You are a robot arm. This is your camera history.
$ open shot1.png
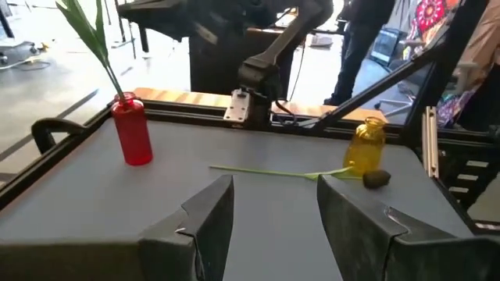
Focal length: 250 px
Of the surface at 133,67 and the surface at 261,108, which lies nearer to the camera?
The surface at 261,108.
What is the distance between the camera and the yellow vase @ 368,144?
Approximately 1.5 feet.
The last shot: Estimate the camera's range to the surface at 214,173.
Approximately 1.6 feet.
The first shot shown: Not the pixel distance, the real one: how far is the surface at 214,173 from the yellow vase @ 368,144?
Approximately 1.0 feet.
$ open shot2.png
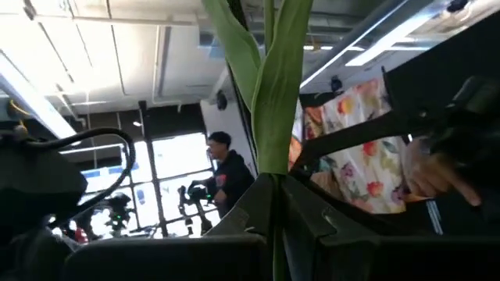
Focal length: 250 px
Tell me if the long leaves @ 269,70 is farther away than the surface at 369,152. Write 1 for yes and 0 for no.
0
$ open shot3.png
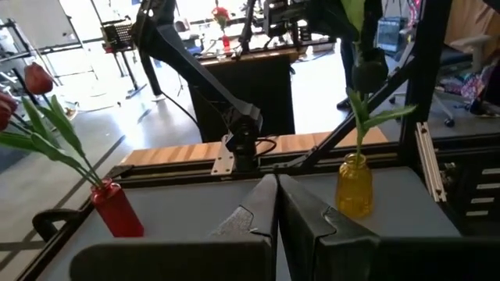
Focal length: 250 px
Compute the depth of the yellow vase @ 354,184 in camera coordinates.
Approximately 1.4 feet.
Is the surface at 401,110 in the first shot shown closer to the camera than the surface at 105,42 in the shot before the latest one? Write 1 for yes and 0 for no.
1
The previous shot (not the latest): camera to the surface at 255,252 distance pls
Approximately 0.1 feet.
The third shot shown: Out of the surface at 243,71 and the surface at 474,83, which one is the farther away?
The surface at 474,83.
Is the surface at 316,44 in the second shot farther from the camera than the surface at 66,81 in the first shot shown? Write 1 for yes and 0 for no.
1
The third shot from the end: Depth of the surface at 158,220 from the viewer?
Approximately 1.2 feet.
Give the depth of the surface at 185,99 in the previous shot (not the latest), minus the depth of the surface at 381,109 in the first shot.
7.1 feet.
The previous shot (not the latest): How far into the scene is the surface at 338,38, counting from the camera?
Approximately 11.5 feet.
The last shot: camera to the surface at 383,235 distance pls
Approximately 1.4 feet.
